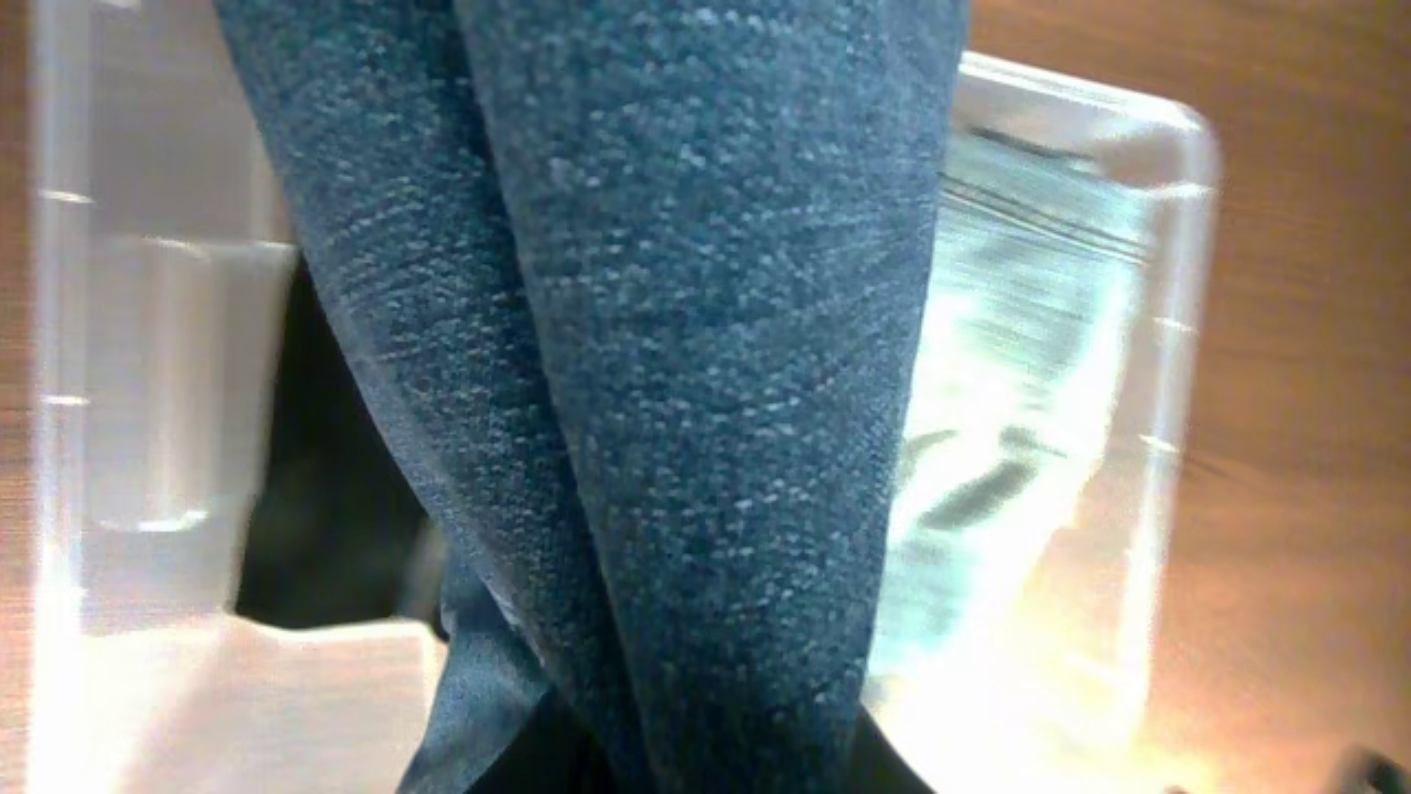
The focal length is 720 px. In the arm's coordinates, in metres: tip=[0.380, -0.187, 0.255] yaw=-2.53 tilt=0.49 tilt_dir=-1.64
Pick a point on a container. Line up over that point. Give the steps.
Container: pixel (192, 702)
Spot straight below the gripper: (530, 427)
Error right in the picture ≈ -0.146 m
Error up in the picture ≈ -0.118 m
Picture right, in the arm's axes = (cos(yaw), sin(yaw)) = (cos(-2.53), sin(-2.53)) = (-0.819, -0.574)
Picture up, in the arm's axes = (-sin(yaw), cos(yaw)) = (0.574, -0.819)
Move = error right × picture right + error up × picture up = -0.146 × (-0.819, -0.574) + (-0.118) × (0.574, -0.819) = (0.052, 0.180) m
New position = tip + move = (0.380, -0.187) + (0.052, 0.180) = (0.432, -0.007) m
Distance to move = √(0.052² + 0.180²) = 0.187 m
Already lined up (within 0.02 m)? 0.187 ≥ 0.02, so no
